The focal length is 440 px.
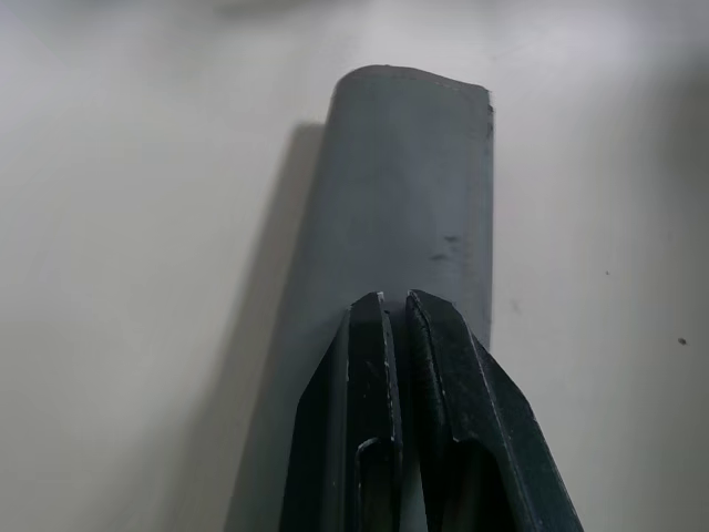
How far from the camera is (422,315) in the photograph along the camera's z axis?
0.079 m

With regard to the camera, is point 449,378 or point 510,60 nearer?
point 449,378

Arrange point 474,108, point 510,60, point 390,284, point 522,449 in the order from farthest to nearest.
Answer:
point 510,60 > point 474,108 > point 390,284 > point 522,449

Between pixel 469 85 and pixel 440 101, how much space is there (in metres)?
0.014

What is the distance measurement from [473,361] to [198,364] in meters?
0.086

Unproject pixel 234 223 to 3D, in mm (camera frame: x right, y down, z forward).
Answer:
(-40, -15, 146)

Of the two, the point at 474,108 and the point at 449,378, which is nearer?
the point at 449,378

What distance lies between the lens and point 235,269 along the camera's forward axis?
0.459 feet

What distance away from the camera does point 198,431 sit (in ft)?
0.379

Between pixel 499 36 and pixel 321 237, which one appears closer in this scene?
pixel 321 237

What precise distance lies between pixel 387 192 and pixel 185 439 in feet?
0.274

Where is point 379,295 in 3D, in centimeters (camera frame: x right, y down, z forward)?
(0.5, 0.6, 9.3)

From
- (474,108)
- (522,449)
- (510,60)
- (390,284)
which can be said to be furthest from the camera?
(510,60)

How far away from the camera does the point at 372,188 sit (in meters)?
0.115

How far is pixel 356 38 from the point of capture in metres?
0.193

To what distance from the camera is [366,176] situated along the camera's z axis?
117mm

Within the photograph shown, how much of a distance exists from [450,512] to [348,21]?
20.1 cm

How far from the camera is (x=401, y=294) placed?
10.1cm

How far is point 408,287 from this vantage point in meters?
0.102

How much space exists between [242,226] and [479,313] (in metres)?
0.082

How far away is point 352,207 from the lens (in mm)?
113

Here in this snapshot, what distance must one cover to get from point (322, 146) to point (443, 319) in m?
0.073

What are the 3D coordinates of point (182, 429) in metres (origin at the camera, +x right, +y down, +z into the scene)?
(-0.046, 0.043, 0.116)
